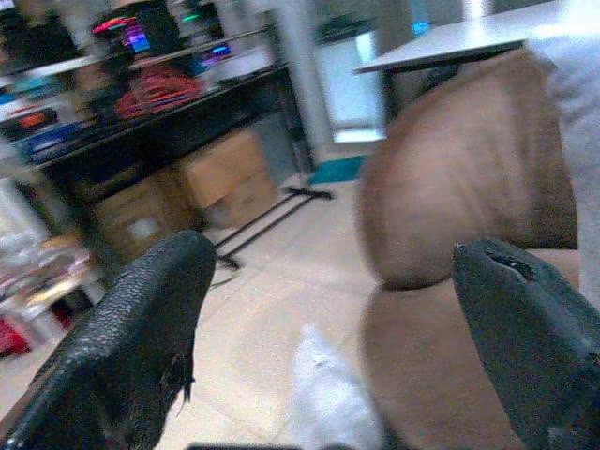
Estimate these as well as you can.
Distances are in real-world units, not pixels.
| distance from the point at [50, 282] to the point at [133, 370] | 1.62 metres. |
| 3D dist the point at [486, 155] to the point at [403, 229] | 0.21 metres. |
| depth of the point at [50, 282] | 1.40 metres. |
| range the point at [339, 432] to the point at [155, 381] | 0.54 metres. |
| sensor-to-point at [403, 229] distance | 0.68 metres. |
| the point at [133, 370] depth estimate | 0.06 metres. |
